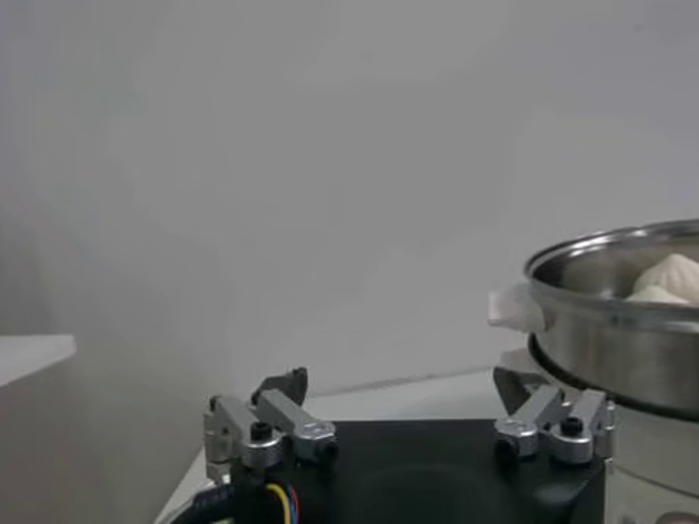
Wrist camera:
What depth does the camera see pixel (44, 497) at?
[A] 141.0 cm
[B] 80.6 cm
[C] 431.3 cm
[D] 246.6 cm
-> [B] 80.6 cm
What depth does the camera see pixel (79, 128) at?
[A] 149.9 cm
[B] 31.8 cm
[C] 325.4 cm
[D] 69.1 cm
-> [D] 69.1 cm
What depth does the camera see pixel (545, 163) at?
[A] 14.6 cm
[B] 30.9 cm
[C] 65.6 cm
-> [C] 65.6 cm
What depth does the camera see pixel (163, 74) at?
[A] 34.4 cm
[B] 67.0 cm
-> [B] 67.0 cm
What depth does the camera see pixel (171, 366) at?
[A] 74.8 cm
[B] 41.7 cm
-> [A] 74.8 cm
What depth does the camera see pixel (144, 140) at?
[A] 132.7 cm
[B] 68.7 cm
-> [B] 68.7 cm
